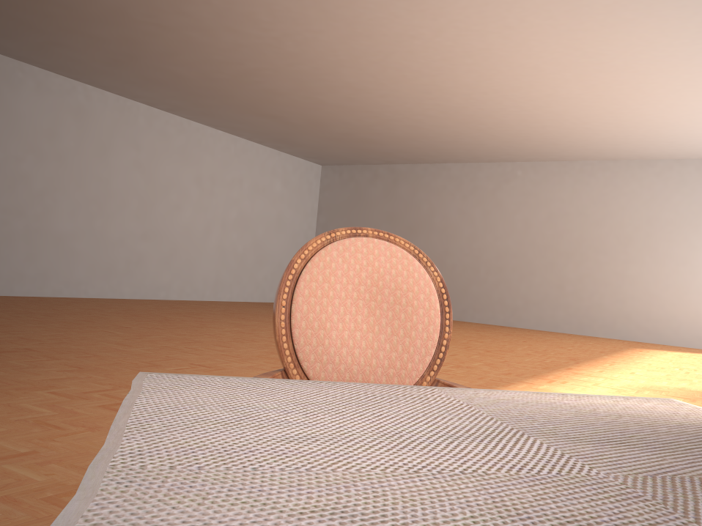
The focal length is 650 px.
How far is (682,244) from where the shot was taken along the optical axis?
13.8 meters

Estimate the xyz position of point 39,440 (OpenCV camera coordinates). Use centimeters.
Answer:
(-135, 77, 281)

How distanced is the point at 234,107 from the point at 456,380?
351 inches

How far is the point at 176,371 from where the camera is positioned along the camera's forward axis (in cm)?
491

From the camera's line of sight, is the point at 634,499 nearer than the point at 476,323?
Yes

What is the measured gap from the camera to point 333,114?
12.8 meters

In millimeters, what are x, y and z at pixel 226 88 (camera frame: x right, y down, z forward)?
(-2212, -3113, 11615)

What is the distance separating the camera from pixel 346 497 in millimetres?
408

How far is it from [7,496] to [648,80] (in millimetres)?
9510

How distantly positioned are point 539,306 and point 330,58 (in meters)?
8.43

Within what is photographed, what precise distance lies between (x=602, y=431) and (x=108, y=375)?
4.33 metres

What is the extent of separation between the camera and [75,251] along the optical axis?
482 inches

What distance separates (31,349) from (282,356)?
479cm

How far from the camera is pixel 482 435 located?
616mm

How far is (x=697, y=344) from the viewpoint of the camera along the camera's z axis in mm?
13483

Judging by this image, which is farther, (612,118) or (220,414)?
(612,118)

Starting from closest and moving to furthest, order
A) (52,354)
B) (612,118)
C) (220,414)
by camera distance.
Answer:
(220,414)
(52,354)
(612,118)

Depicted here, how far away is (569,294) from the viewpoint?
587 inches

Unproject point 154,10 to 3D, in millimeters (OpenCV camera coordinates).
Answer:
(-2508, -3219, 8327)

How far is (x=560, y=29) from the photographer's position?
775 centimetres

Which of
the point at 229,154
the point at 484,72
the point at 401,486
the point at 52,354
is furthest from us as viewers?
the point at 229,154

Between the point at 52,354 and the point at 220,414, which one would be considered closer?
the point at 220,414

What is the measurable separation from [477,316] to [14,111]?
1086 cm
